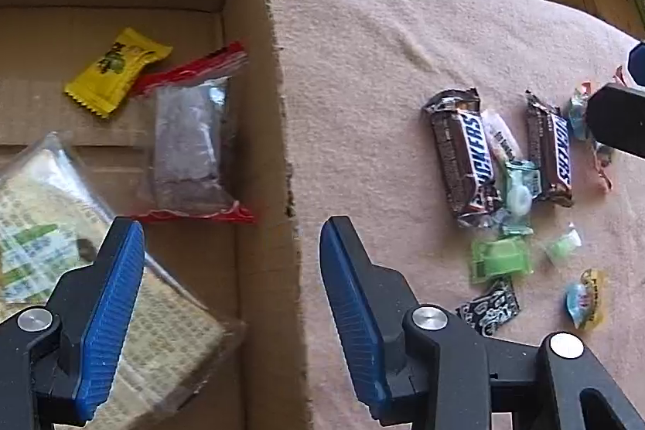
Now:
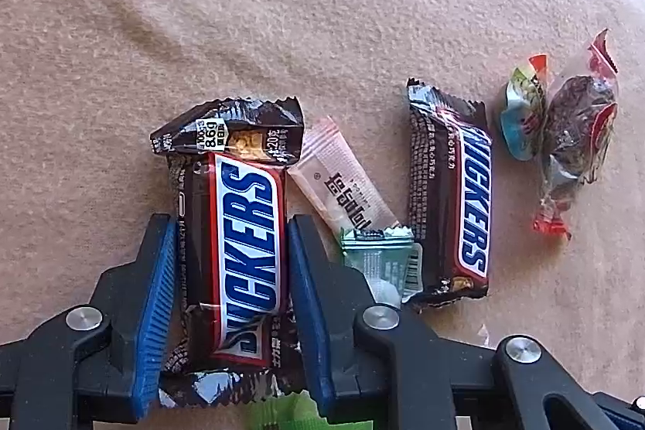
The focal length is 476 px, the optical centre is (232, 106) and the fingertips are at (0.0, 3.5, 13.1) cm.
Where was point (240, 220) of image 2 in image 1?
[472, 136]
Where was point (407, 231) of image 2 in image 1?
[532, 163]
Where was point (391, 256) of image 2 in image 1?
[526, 174]
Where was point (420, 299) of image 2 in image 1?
[539, 197]
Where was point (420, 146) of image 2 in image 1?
[533, 122]
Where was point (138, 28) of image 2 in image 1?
[411, 54]
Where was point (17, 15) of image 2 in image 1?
[355, 39]
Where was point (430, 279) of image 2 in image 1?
[545, 186]
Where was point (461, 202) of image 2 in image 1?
[556, 148]
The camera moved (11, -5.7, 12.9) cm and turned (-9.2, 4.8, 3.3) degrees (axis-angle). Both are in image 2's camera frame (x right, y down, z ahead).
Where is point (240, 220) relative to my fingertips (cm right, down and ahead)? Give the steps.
Match in image 1: (472, 136)
Lens distortion: too large to triangulate
Depth ≈ 11.2 cm
Right of the camera = (x − centre x) × depth ÷ focal length = (240 − 232) × 11.2 ÷ 476 = 0.2 cm
Down from the camera = (y − centre y) × depth ÷ focal length = (220 − 106) × 11.2 ÷ 476 = 2.7 cm
Offset = (right, down, depth) − fingertips = (0.2, 2.7, 11.2) − (0.0, 3.5, 13.1) = (0.2, -0.8, -1.9) cm
If I closed now, would that point be between the fingertips? maybe
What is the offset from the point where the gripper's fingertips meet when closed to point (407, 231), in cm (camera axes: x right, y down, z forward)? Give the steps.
Match in image 1: (532, 163)
Lens distortion: large, but it mostly cancels out here
With the camera's turn undone = (532, 163) rotated by (9.2, -4.8, -3.3) degrees = (479, 70)
Disparity in y = 70 − 231 = -161 px
Pixels from centre = 70 − 106 = -36 px
Depth = (focal length × move down − pixels from centre × move ahead) ÷ disparity = (476 × (-5.7) − (-36) × 12.9) ÷ (-161) = (-2713.2 − (-464.4)) ÷ (-161) = -2248.8 ÷ (-161) = 14.0 cm
Right of the camera ≈ 5.6 cm
Down from the camera ≈ 4.0 cm
Offset = (right, down, depth) − fingertips = (5.6, 4.0, 14.0) − (0.0, 3.5, 13.1) = (5.6, 0.5, 0.9) cm
If I closed now, would that point be between the fingertips? no
